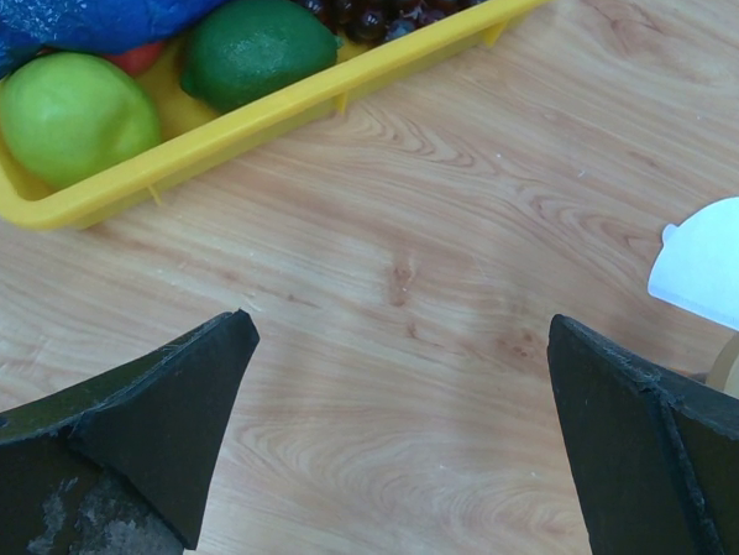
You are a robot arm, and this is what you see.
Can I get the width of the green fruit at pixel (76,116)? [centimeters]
6.6 cm
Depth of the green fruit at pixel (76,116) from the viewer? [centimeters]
24.6 cm
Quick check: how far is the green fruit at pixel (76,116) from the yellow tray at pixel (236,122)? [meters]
0.072 m
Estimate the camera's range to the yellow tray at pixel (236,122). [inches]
10.7 in
